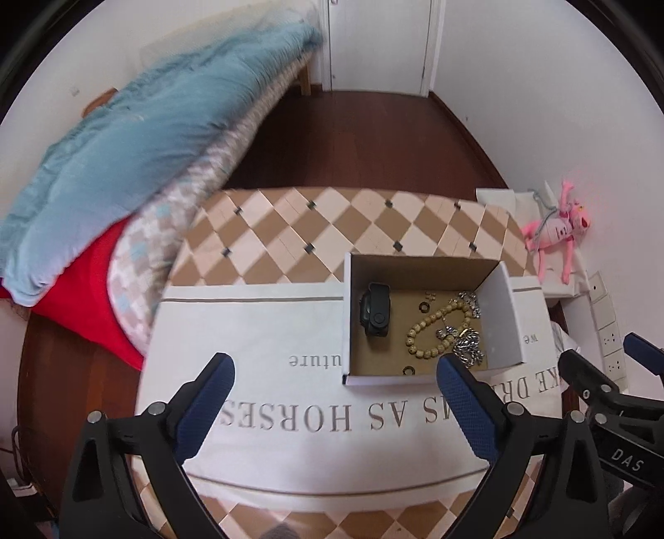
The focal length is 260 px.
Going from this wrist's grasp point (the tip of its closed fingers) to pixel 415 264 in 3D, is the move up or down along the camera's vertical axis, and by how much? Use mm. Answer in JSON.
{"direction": "up", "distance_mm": 53}

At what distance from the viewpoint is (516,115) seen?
75.1cm

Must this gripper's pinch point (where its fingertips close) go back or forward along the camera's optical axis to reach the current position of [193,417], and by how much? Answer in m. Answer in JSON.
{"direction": "back", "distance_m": 0.062}

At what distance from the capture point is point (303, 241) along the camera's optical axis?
1.138ft

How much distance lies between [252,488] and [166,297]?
272 mm

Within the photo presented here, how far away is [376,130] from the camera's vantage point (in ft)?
4.397

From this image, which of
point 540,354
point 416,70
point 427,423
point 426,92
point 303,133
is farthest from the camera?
point 426,92

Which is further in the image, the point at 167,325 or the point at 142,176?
the point at 142,176

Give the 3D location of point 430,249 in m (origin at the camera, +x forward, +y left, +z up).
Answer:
(0.336, -0.135, 0.045)

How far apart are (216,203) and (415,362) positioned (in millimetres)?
394

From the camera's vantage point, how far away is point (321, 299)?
0.302 metres

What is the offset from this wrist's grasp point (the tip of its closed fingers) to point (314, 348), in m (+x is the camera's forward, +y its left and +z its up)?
(0.142, 0.021, -0.039)

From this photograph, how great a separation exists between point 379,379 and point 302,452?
0.118 m

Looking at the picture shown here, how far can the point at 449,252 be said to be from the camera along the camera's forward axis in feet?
1.094

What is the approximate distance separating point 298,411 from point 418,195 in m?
0.364

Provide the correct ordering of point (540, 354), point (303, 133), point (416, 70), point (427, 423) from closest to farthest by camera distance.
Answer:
point (427, 423) < point (540, 354) < point (303, 133) < point (416, 70)

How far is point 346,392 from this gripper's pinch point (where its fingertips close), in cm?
14.3

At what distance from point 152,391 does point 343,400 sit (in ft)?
0.784

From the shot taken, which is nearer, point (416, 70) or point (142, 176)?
point (142, 176)

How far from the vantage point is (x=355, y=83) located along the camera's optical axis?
5.522ft

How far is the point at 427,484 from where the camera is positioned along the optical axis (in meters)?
0.191

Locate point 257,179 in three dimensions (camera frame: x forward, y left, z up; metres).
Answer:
(1.110, 0.367, 0.491)

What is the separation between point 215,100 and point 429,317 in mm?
592

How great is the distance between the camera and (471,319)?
0.281 metres

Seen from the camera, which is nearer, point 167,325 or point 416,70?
point 167,325

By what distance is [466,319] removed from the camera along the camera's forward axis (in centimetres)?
27.5

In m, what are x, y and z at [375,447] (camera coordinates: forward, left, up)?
(0.217, -0.043, -0.168)
